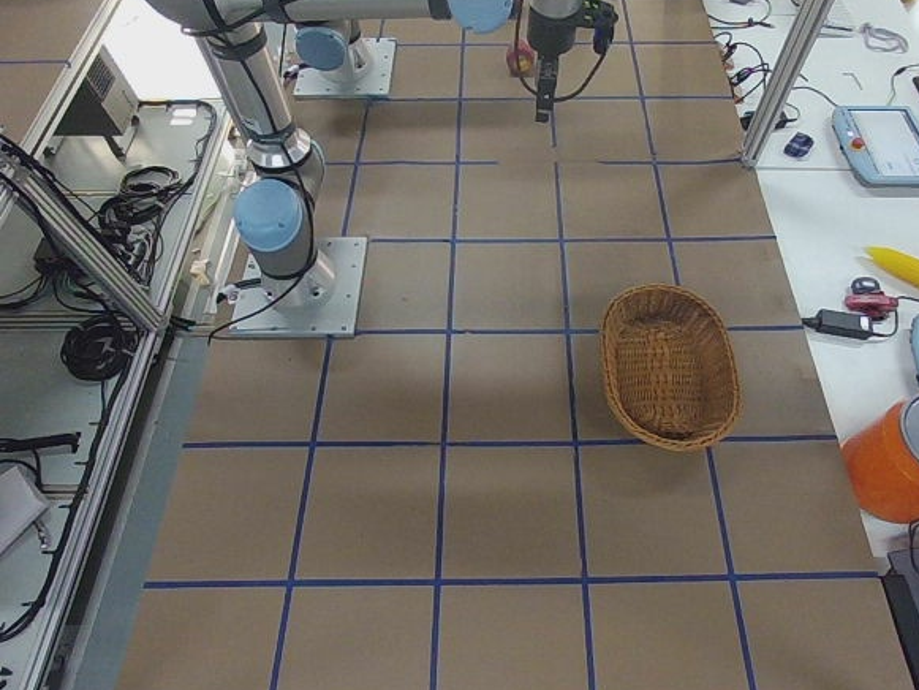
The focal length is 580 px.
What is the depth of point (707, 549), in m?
0.968
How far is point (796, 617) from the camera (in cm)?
91.5
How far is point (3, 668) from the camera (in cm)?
146.5
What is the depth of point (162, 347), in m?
2.005
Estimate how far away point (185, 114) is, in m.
2.575
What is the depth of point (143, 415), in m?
1.967
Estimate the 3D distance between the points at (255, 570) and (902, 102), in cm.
198.9
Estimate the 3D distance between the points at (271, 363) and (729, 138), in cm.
121.1
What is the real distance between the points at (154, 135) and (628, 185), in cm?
212.8
